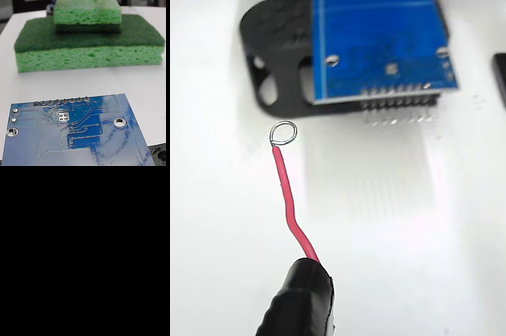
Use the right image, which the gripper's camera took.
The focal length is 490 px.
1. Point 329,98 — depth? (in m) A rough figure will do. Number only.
0.29
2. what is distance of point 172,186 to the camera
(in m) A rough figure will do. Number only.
0.35
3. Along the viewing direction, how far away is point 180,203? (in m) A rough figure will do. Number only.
0.34
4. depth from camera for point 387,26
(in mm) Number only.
329
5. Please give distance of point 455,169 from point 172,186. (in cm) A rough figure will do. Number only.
22
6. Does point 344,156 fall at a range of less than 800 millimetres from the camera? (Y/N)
Y
